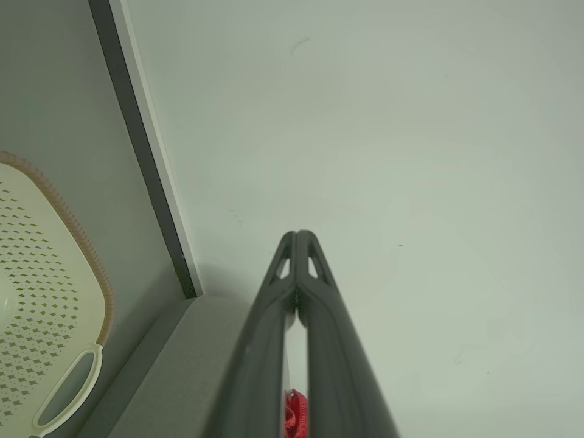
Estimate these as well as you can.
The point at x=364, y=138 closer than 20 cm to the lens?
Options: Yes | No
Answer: No
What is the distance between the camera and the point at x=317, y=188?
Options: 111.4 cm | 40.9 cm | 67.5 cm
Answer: 40.9 cm
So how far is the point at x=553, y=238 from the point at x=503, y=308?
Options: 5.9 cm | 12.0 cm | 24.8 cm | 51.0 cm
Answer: 12.0 cm
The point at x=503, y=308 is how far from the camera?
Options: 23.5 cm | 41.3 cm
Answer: 41.3 cm
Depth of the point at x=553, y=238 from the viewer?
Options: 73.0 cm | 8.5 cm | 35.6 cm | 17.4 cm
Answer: 35.6 cm
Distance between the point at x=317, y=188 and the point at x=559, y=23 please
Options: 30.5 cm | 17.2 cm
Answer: 30.5 cm
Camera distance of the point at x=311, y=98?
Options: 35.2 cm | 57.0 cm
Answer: 35.2 cm
